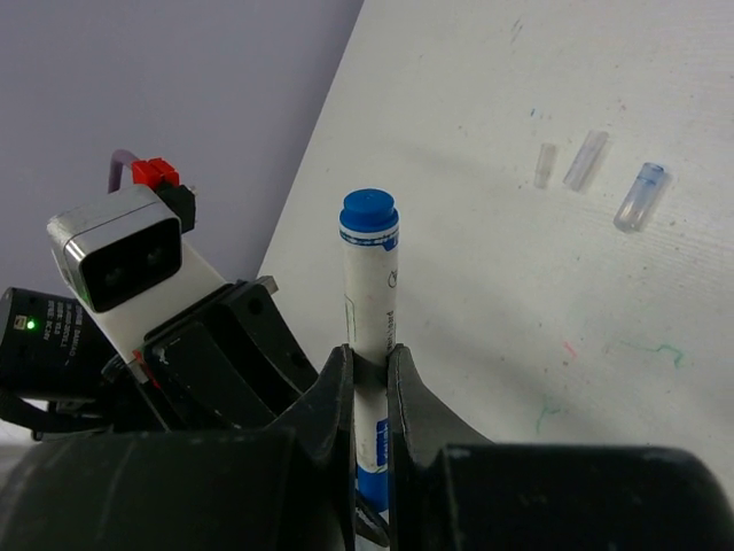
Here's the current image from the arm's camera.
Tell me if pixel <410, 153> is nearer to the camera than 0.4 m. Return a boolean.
False
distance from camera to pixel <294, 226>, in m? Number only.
0.643
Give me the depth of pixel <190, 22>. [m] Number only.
0.552
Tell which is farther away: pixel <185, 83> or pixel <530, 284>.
pixel <185, 83>
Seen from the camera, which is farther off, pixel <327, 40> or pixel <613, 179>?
pixel <327, 40>
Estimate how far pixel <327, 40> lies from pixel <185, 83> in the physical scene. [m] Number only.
0.211
